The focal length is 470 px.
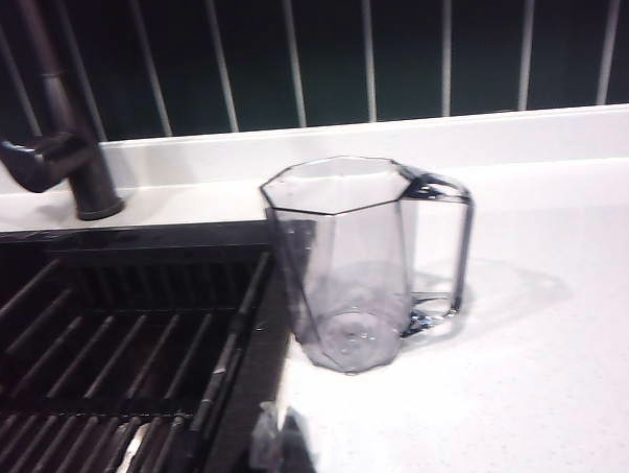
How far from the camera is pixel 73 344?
0.415 metres

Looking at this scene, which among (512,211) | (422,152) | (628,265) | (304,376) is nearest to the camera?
(304,376)

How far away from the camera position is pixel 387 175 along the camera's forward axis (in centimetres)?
25.8

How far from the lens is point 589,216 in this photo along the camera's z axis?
39.5cm

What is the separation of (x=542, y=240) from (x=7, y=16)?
0.568m

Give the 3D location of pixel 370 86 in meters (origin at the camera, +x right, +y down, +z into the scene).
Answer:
(0.059, -0.158, 0.500)

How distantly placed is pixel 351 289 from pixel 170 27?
388mm

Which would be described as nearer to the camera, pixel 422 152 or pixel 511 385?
pixel 511 385

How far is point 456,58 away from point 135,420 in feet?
1.418

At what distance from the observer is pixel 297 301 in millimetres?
253

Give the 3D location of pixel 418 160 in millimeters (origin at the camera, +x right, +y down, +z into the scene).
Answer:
(114, -83, 518)

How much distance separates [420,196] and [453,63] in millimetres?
308

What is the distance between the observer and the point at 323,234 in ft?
0.736

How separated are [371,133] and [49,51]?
31.5cm

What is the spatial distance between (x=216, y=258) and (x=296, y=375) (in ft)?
0.575

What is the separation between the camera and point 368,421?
0.756ft

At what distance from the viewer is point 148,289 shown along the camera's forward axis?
0.437 m

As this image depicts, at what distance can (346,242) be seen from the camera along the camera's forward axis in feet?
0.739

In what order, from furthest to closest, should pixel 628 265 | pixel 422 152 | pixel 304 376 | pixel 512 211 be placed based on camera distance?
1. pixel 422 152
2. pixel 512 211
3. pixel 628 265
4. pixel 304 376

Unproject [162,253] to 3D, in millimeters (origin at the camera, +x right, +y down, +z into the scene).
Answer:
(-132, 15, 415)

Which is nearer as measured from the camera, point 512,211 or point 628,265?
point 628,265

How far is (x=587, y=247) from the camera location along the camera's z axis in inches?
13.82

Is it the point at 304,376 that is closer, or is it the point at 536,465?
the point at 536,465
